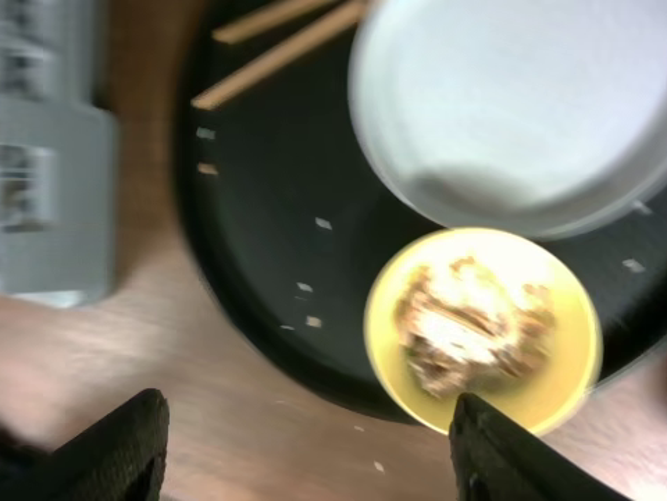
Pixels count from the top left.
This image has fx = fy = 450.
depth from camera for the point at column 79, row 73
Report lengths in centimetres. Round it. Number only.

34

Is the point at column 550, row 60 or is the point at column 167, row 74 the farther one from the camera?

point at column 167, row 74

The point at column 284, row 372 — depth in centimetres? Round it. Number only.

34

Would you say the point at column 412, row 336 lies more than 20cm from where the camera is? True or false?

true

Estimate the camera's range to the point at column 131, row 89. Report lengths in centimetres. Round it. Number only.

37

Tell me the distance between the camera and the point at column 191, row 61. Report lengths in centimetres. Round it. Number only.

34

